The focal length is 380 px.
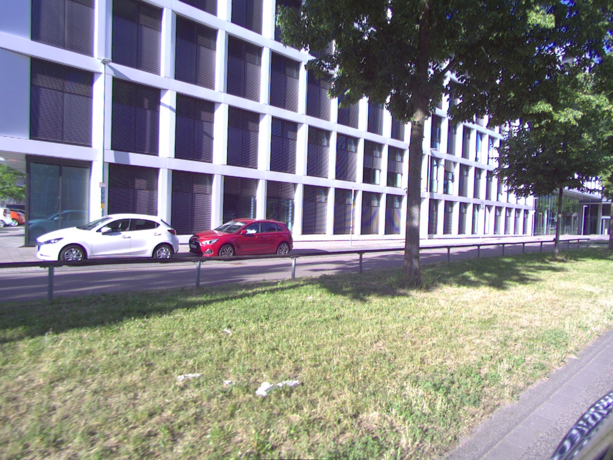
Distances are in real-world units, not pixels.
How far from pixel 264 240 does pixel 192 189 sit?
5444mm

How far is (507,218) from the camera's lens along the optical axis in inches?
1656

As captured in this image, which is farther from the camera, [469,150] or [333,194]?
[469,150]

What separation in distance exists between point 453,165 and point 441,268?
25.0 meters

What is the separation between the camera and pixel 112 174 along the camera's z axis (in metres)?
15.5

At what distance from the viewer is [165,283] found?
343 inches

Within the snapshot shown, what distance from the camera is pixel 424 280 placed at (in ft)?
27.4

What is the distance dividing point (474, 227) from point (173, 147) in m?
30.8

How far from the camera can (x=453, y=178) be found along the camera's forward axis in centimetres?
3495

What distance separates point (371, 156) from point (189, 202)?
13994 mm

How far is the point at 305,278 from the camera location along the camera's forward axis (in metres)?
9.28

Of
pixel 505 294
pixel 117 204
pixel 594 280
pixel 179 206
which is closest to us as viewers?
pixel 505 294

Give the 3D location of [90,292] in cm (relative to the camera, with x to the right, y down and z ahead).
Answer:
(-382, 107, 660)

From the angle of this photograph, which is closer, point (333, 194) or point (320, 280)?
point (320, 280)

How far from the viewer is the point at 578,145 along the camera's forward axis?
1379 centimetres

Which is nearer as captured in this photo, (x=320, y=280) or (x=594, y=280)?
(x=320, y=280)

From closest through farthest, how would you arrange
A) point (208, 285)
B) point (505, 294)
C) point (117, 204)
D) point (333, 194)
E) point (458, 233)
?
point (505, 294), point (208, 285), point (117, 204), point (333, 194), point (458, 233)

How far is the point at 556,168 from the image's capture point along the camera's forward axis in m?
14.9

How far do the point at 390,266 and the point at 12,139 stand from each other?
14.2 meters

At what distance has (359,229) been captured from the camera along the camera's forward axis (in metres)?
25.8

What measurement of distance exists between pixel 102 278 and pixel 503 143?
1549 centimetres

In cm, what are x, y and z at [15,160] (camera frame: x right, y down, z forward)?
(-1057, -245, 1342)

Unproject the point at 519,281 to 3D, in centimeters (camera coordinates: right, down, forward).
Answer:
(538, 124, 983)
